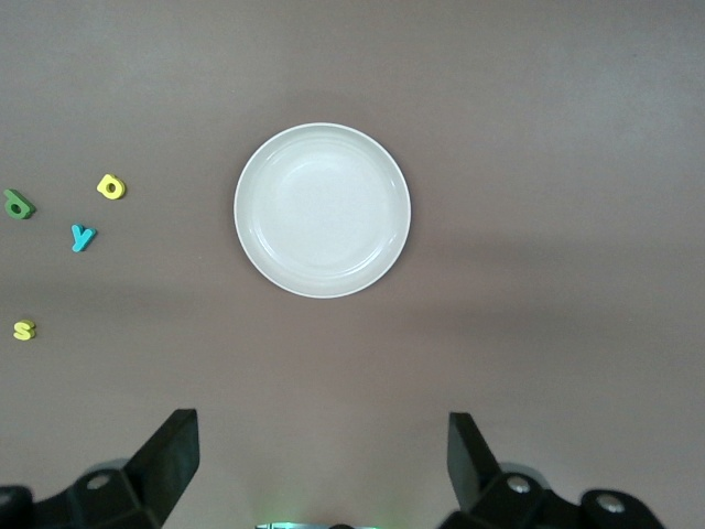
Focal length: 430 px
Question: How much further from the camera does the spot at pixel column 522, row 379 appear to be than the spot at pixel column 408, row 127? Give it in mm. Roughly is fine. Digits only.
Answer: 92

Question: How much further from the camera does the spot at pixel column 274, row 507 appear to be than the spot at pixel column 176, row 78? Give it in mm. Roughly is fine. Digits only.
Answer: 168

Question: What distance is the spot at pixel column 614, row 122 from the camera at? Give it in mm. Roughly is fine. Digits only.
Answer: 480

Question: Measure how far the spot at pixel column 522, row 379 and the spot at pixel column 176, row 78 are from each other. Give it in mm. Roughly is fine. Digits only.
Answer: 561

